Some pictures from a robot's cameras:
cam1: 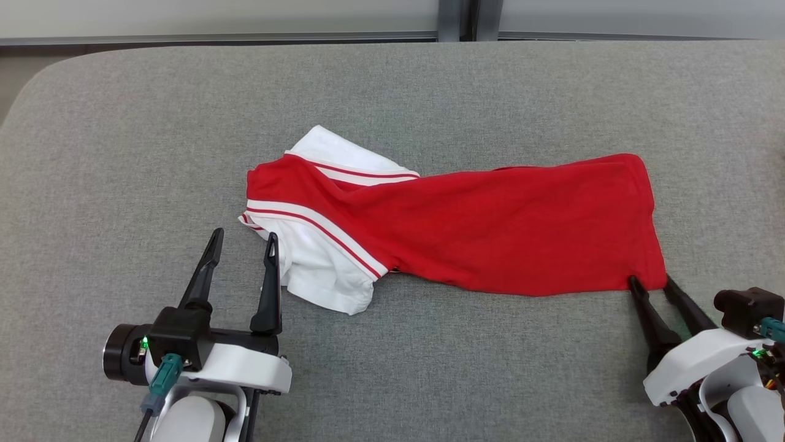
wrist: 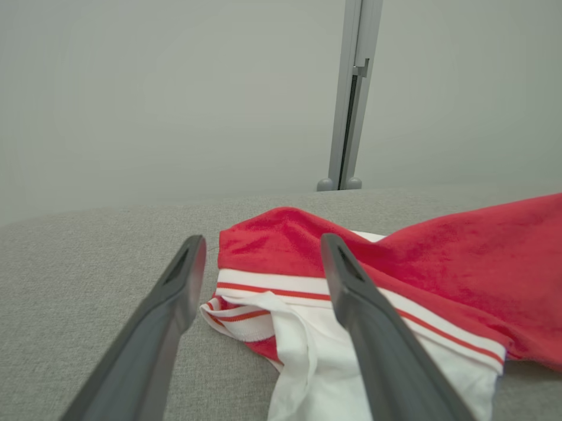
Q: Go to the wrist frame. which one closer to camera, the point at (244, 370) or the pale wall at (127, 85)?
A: The point at (244, 370)
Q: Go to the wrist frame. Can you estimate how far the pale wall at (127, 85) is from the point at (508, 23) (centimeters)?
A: Around 78.6 cm
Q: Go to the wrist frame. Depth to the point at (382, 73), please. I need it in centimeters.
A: Around 62.8 cm
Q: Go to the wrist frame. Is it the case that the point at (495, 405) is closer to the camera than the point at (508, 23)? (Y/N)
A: Y
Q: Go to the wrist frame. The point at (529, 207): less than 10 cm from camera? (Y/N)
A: N
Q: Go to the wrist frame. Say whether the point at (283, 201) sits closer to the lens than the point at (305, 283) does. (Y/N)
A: N
